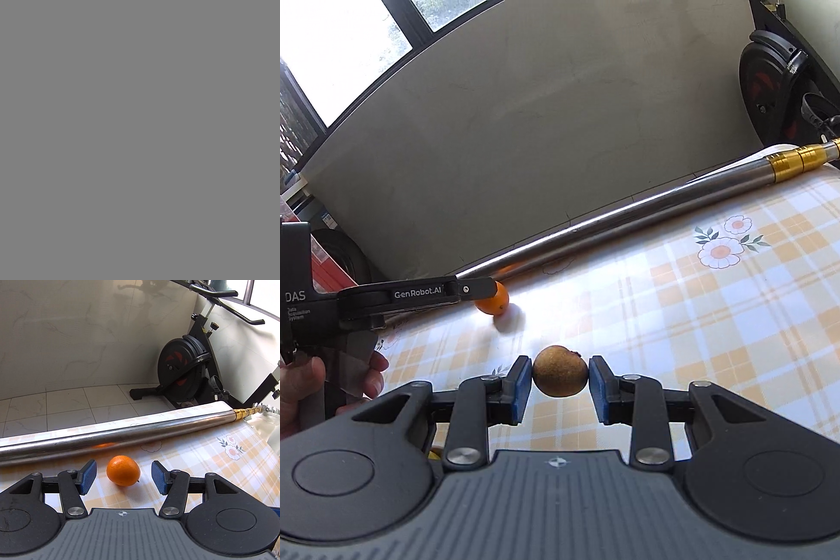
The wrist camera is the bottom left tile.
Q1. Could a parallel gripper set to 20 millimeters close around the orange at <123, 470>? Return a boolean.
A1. false

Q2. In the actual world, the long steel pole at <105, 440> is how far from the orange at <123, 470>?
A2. around 56 millimeters

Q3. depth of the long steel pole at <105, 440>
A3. around 211 millimeters

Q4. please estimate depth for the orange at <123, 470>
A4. around 170 millimeters

